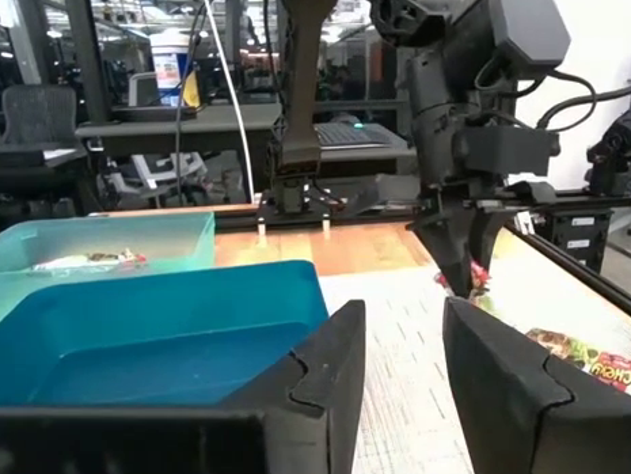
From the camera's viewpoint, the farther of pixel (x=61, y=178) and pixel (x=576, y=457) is pixel (x=61, y=178).
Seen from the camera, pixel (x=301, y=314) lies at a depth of 469 millimetres.
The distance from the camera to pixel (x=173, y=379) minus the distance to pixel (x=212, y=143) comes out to -710 millimetres.
